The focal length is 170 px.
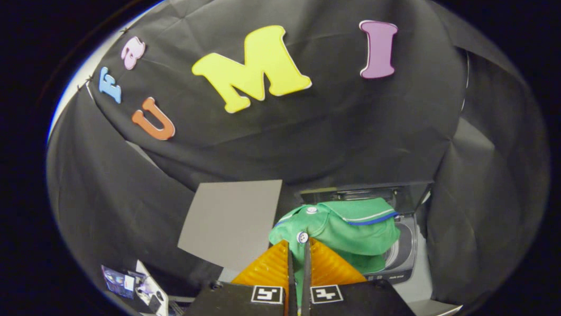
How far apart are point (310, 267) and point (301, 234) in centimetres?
4.2

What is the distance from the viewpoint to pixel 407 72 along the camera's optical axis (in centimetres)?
39.4

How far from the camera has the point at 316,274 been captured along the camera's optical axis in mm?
78

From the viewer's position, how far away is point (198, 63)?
1.531ft

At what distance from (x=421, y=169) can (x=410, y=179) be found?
13.9 centimetres

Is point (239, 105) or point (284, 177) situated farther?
point (284, 177)

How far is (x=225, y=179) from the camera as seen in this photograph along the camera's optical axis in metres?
1.118

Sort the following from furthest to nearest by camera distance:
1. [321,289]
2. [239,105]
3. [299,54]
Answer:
[239,105], [299,54], [321,289]

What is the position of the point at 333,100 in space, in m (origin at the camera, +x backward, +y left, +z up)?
(-0.594, -0.193, 0.257)

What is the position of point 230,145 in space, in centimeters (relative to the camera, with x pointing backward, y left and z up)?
(-85.7, 26.1, 7.8)

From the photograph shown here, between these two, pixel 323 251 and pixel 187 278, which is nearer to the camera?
pixel 323 251

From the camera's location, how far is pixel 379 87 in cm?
50.4

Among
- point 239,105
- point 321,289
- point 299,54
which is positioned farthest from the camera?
point 239,105

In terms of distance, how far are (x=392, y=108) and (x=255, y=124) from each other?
59.4 cm

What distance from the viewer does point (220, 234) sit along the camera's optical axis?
413mm

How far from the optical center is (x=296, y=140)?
805mm

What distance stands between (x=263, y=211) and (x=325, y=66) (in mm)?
542

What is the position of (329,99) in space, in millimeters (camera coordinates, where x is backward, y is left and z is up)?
(-591, -178, 259)

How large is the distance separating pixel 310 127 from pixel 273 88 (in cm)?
26.5

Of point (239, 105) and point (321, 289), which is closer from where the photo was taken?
point (321, 289)

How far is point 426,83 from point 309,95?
1.538 ft

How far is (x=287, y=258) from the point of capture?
0.101m

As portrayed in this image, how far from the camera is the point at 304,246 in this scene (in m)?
0.119
